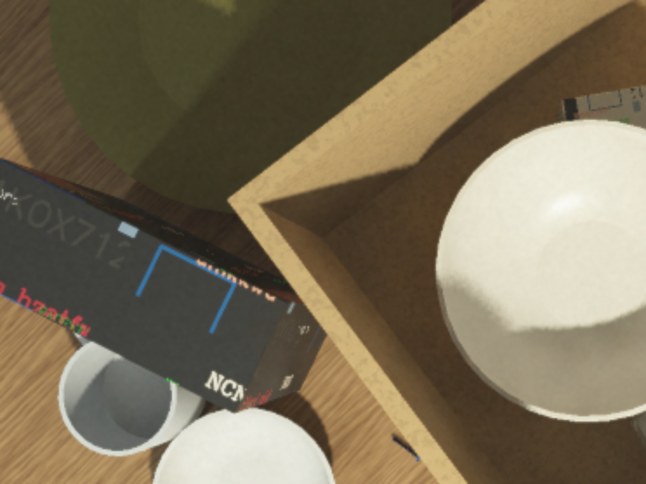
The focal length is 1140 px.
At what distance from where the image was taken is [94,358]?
2.393 feet

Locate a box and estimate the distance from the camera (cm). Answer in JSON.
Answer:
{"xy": [136, 287], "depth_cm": 56.3}

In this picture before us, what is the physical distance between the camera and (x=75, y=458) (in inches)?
30.32

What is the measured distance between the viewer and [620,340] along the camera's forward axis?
0.665 m

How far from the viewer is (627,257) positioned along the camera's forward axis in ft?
2.199

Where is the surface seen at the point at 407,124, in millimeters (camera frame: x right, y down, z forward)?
(45, -62, 606)

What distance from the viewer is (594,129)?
631mm

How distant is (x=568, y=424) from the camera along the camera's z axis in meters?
0.723

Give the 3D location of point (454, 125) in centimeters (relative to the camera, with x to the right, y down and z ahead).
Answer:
(8.1, -7.2, 70.7)

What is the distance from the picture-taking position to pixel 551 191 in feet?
2.222

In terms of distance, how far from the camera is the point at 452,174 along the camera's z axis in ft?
2.445
